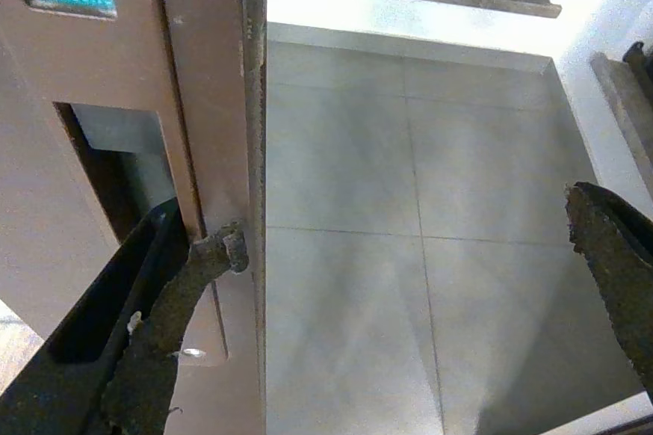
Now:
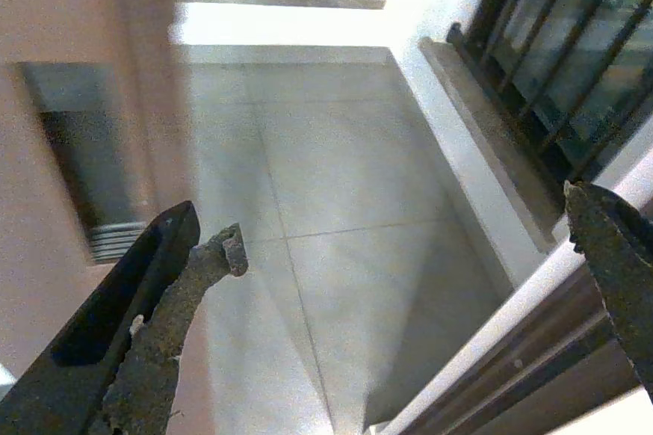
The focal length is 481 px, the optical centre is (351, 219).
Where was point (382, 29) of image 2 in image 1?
[550, 38]
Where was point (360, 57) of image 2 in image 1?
[519, 64]
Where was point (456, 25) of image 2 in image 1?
[638, 44]
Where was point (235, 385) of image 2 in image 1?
[356, 369]
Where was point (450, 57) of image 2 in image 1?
[625, 78]
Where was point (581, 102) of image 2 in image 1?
out of view
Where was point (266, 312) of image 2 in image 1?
[394, 306]
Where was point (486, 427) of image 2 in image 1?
out of view
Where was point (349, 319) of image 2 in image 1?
[474, 330]
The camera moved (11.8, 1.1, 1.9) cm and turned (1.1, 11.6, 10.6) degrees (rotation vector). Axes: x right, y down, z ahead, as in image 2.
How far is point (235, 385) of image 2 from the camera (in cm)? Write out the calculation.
Same point in image 1: (356, 369)
Lens distortion: small
Corrected for the turn = (356, 369) rotated by (-1.1, -11.6, -10.6) degrees = (287, 387)
Shift in x = 287 − 235 = 52 px
Pixels from centre = 287 − 351 = -64 px
Depth = (focal length × move right − pixels from centre × move ahead) ÷ shift = (481 × 11.8 − (-64) × 1.9) ÷ 52 = (5675.8 − (-121.6)) ÷ 52 = 5797.4 ÷ 52 = 111.5 cm
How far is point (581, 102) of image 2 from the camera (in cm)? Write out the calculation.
Same point in image 1: out of view, so can't triangulate
Estimated depth ≈ 130.7 cm
